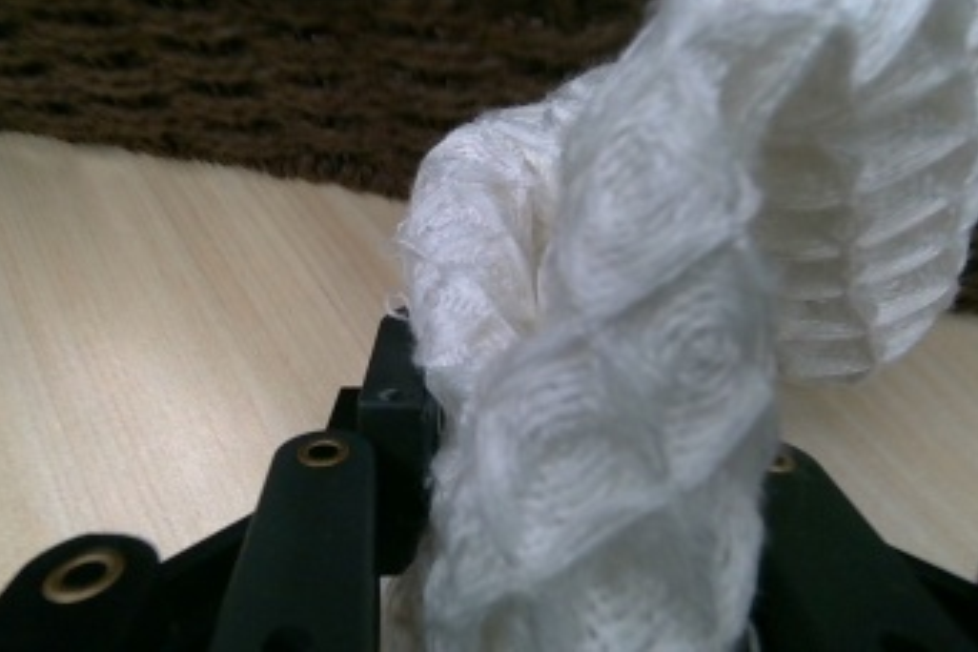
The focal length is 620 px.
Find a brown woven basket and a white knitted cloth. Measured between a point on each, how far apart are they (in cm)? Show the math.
Brown woven basket: at (301, 72), depth ≈ 12.7 cm
White knitted cloth: at (796, 127), depth ≈ 5.9 cm
Gap in the image plane ≈ 7.0 cm
Depth gap = 12.7 - 5.9 = 6.8 cm
Total distance = √(gap in the image plane² + depth gap²) = √(7.0² + 6.8²) = 9.8 cm
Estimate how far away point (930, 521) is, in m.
0.12
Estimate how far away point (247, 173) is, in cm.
16.2
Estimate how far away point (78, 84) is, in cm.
14.0
